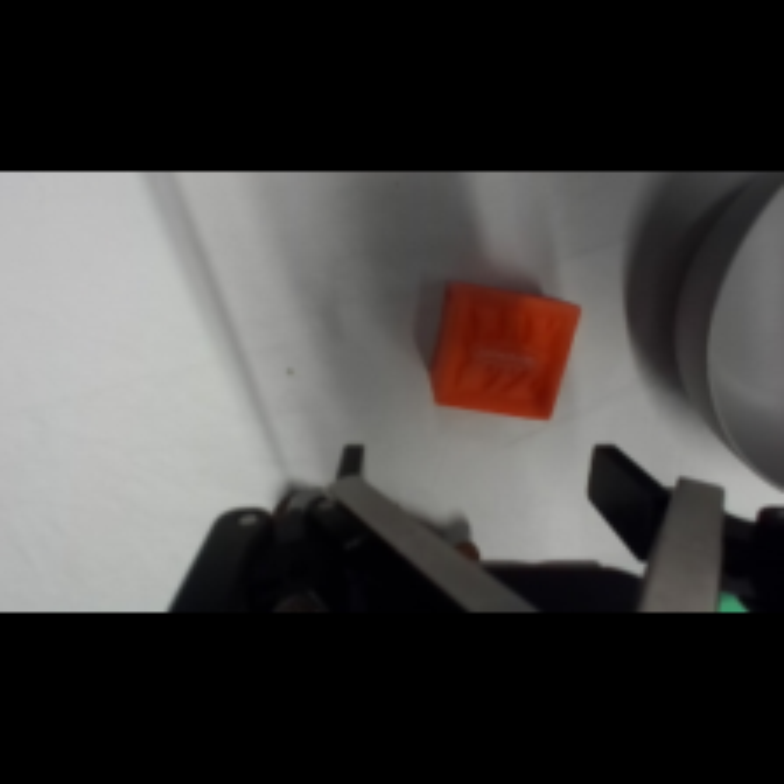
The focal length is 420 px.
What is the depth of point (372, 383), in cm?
24.8
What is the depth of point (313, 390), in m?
0.250
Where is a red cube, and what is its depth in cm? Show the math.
Position in the image: (505, 351)
Endpoints: (490, 410), (511, 293)
Apparent size = sqrt((511 - 490)**2 + (410 - 293)**2) = 119 px
Physical size ~ 5.4 cm
Depth = focal length * physical size / apparent size = 420 * 5.4 / 119 = 19.1 cm
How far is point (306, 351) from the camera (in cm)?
24.4
